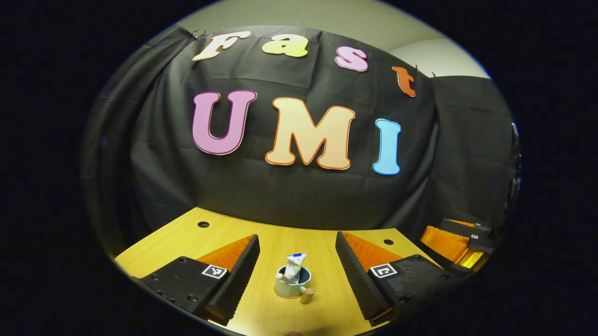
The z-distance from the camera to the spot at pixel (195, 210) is 60.0 cm.
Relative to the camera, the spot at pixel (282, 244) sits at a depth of 51.5 cm.
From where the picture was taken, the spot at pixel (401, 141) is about 59.5 cm away.
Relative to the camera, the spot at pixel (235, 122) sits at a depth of 53.4 cm.
